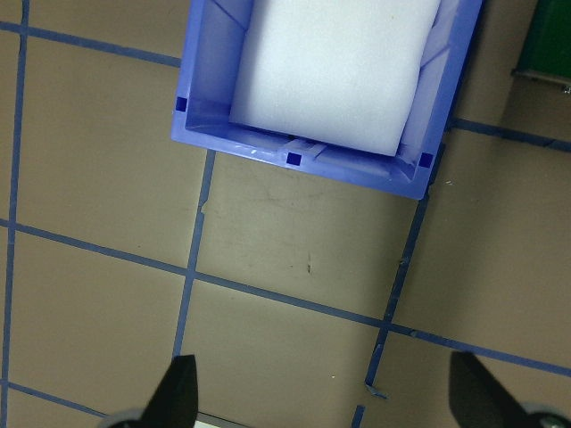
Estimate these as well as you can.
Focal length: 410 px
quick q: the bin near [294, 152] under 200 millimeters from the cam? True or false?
false
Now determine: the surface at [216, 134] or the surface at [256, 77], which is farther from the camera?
the surface at [256, 77]
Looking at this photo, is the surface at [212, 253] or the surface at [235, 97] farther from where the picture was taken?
the surface at [212, 253]
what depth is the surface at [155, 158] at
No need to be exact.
approx. 471 millimeters
